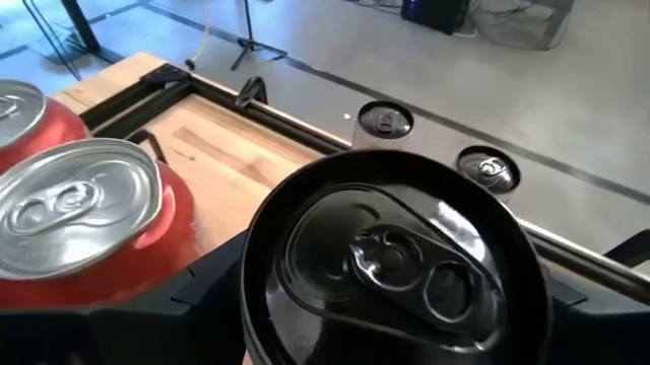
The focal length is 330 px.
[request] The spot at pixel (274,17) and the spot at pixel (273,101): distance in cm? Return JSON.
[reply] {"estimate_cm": 113}
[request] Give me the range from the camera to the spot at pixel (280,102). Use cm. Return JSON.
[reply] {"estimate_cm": 194}
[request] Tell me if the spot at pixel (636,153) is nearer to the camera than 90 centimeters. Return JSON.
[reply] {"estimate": false}
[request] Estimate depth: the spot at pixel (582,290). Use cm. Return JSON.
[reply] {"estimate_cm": 7}
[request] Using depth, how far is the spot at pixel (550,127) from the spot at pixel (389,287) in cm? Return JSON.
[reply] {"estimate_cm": 227}
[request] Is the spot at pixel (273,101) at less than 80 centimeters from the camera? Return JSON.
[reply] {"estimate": false}
